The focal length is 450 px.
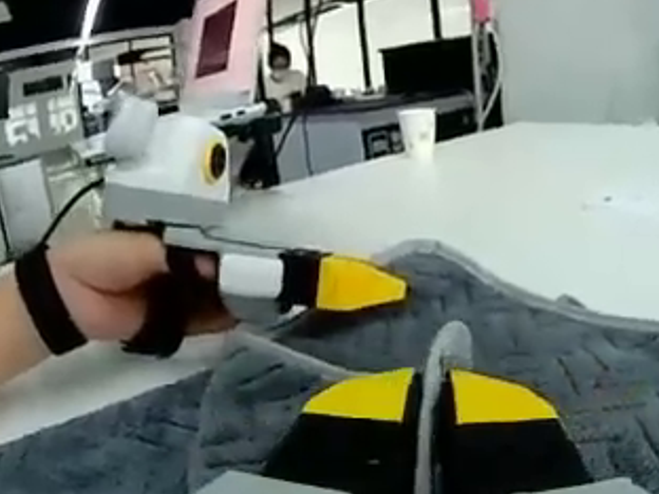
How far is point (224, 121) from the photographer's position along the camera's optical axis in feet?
1.844

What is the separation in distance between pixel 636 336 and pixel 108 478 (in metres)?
0.243

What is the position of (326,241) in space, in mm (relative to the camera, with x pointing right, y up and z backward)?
(-3, 5, -429)

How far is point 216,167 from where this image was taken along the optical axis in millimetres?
252

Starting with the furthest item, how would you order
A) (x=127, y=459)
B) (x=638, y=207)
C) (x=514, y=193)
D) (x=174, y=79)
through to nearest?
(x=174, y=79)
(x=514, y=193)
(x=638, y=207)
(x=127, y=459)

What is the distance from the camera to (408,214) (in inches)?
18.54

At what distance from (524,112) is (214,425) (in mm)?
2750

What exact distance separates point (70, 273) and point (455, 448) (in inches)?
8.38

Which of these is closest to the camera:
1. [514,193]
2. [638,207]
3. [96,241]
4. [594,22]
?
[96,241]

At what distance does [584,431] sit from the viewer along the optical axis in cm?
14.2

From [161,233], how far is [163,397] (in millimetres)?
86

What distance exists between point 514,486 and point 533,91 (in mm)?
2769

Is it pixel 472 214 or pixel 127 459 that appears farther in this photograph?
pixel 472 214

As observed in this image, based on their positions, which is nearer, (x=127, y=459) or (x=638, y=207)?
(x=127, y=459)

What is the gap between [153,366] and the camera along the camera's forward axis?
0.259 meters

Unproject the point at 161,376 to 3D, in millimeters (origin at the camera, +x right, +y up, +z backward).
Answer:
(-102, -79, -247)

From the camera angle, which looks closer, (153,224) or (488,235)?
(153,224)

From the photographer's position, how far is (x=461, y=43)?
2.760 m

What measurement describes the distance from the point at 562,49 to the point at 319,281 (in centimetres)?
257.7

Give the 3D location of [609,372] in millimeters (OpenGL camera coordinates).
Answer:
(117, -61, -163)

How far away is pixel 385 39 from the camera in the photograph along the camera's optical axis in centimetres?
392.6

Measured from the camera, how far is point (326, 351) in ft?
0.755

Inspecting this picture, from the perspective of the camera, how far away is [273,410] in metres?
0.182
